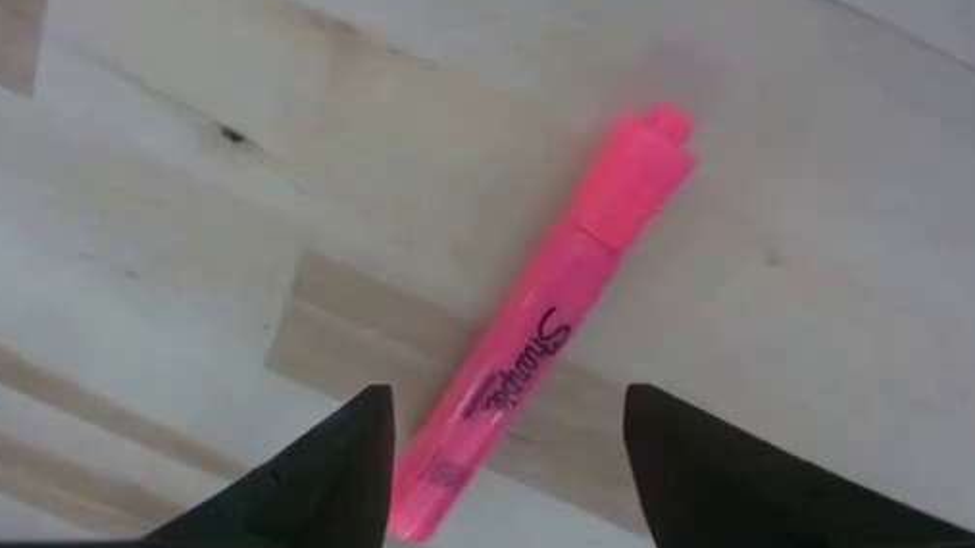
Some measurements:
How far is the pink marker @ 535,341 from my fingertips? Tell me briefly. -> Approximately 3.1 cm.
